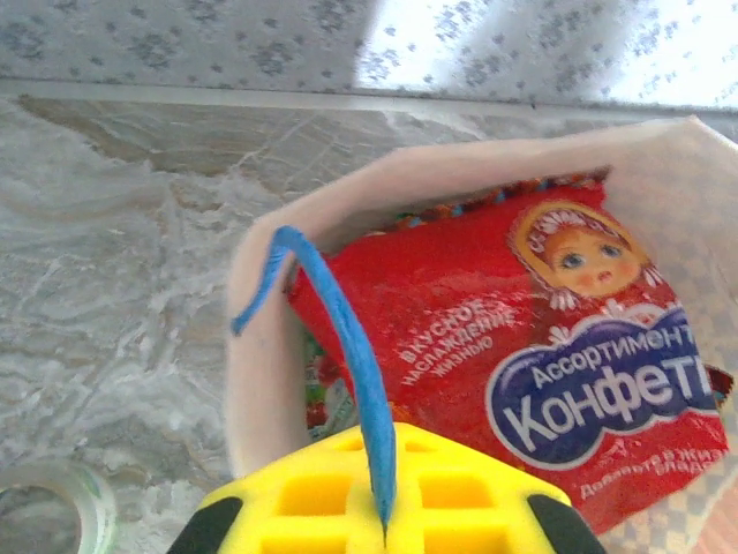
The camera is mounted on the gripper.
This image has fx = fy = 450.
Prompt: Estimate, in the real 3D scene, the distance from the spot at pixel (405, 99) to the spot at pixel (652, 444). Tell me briefly.
Response: Best guess: 44.0 centimeters.

Prompt: Estimate, in the real 3D scene, the distance from the spot at pixel (622, 200) to the spot at pixel (556, 193). Tell me briefly.
Response: Best guess: 5.7 centimeters.

Prompt: Estimate, in the real 3D scene, the distance from the spot at pixel (293, 172) to the spot at pixel (287, 170). Tell me briefly.
Response: Best guess: 0.6 centimeters.

Prompt: What distance is the spot at pixel (556, 193) from the camera at? Tell me briefly.
Response: About 26.8 centimeters.

